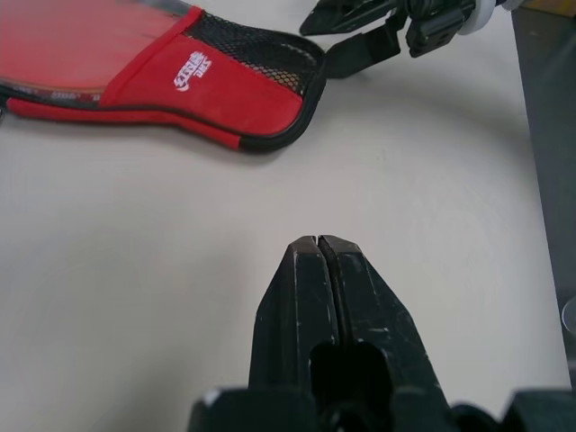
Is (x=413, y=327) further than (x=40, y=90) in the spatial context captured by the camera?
No

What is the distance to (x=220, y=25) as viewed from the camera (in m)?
0.258

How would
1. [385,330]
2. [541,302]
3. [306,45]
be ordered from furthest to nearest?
[306,45] → [541,302] → [385,330]

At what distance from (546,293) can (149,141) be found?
23.9 centimetres

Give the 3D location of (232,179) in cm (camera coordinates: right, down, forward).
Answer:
(-3.2, -2.2, 20.2)

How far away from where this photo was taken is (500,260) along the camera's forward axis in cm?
19.9

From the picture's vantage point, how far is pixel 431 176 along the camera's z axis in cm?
23.1

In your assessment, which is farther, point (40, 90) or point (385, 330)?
point (40, 90)

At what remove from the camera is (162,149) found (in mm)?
208

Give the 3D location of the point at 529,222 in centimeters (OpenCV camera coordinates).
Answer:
(15.1, 0.3, 22.0)

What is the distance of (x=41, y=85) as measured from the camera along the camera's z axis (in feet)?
0.666

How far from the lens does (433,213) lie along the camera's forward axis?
0.212 meters

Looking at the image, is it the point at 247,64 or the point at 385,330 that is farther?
the point at 247,64

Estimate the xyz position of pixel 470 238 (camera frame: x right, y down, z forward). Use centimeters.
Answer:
(10.6, 1.2, 20.5)

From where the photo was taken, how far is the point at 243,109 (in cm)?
21.6

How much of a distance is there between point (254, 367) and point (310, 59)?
0.777ft

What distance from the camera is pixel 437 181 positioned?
0.229 meters

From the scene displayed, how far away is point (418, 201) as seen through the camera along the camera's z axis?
216 millimetres

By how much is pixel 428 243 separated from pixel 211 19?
0.221 metres

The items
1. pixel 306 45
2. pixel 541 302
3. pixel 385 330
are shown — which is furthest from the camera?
pixel 306 45

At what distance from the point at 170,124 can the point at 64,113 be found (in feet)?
0.191

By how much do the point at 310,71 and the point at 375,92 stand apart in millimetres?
59
